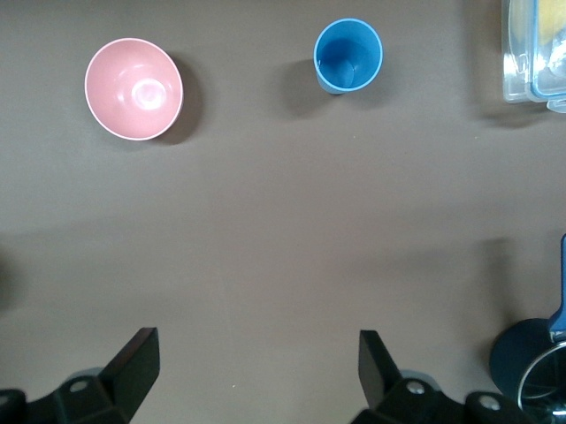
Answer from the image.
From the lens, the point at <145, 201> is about twenty-two inches away.
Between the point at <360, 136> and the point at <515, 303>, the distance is fifteen inches.
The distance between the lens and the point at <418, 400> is four inches.
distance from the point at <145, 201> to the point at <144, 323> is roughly eight inches
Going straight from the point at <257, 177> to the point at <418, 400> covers eighteen inches.
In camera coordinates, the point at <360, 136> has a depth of twenty-one inches.
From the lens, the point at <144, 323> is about twenty-three inches away.
